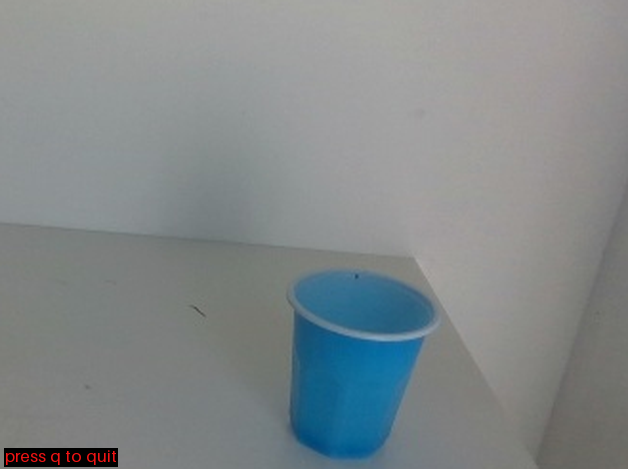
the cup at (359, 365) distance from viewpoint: 15 inches
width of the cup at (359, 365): 2 inches
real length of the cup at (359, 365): 4 inches
